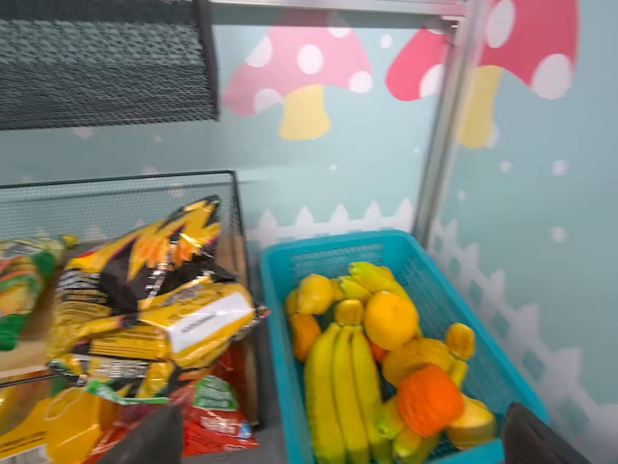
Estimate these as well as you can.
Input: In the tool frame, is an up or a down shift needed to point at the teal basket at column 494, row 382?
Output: down
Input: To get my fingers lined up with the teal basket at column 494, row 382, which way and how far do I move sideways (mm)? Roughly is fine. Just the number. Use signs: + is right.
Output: 183
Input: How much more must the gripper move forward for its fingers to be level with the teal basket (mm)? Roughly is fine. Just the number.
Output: 211
